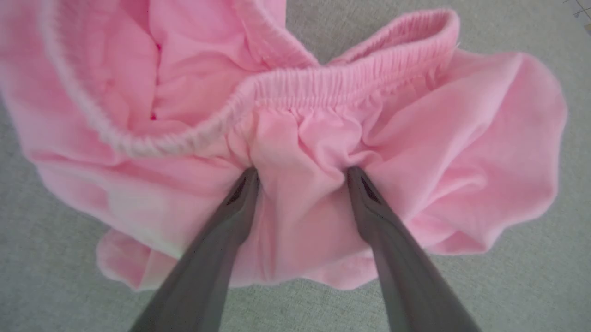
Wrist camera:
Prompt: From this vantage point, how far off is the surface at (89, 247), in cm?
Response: 10.8 centimetres

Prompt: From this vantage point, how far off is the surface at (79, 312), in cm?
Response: 10.8 centimetres

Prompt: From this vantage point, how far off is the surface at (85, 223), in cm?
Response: 10.8 centimetres

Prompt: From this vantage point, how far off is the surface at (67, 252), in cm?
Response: 10.7 centimetres

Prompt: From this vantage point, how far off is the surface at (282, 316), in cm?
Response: 12.0 centimetres

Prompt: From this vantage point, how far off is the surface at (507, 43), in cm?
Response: 14.4 centimetres

